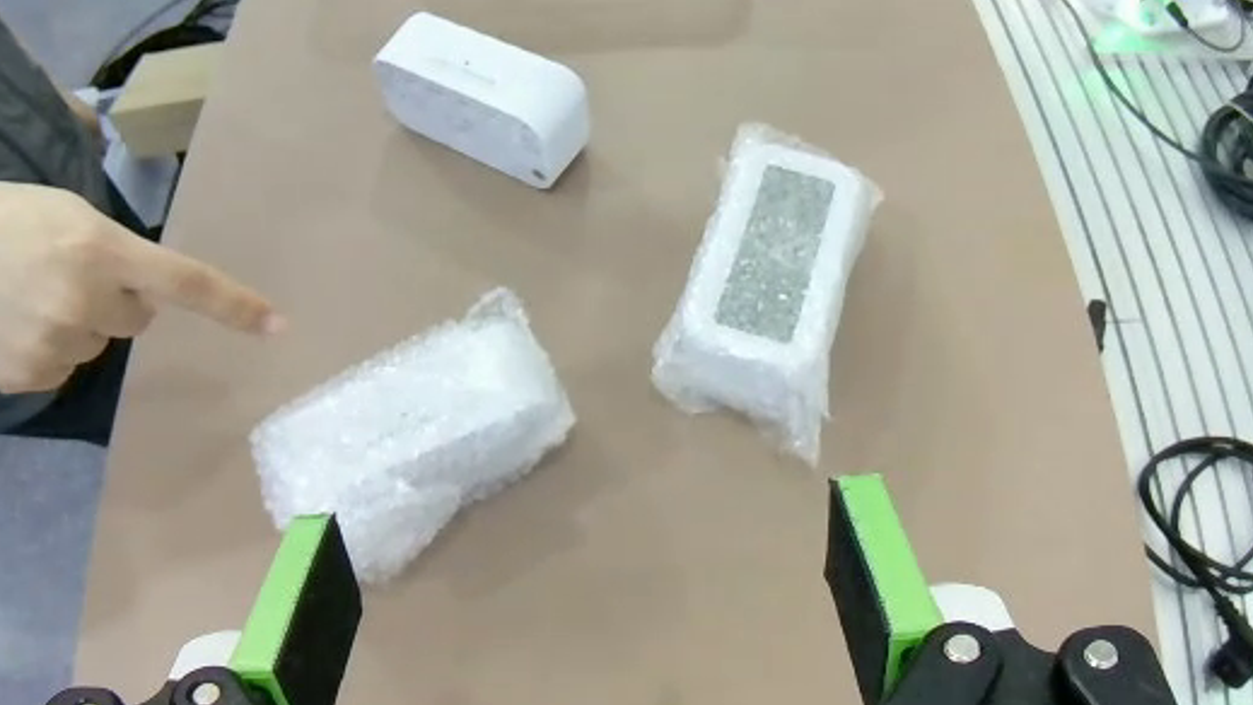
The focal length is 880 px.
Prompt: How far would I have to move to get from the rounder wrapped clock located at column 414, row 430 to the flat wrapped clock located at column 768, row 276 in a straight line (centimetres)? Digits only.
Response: 19.3

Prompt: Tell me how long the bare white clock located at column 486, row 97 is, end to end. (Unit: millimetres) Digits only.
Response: 142

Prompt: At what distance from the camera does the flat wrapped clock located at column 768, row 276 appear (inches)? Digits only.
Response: 17.4

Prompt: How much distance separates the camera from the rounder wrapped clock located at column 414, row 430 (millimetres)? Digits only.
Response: 387

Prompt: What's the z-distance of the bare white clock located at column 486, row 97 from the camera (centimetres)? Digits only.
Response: 50.2

